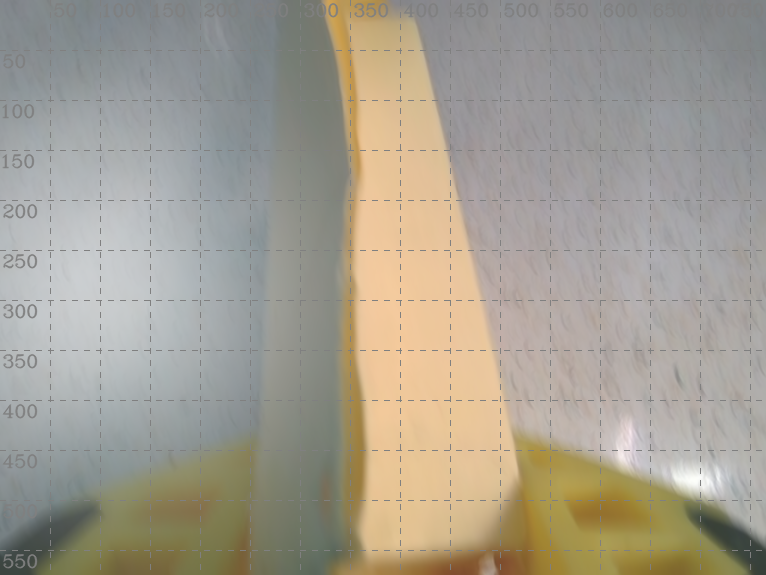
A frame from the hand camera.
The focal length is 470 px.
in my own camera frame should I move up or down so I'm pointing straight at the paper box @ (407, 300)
Camera frame says up.
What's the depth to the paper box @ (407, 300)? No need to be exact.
Maybe 8 cm.
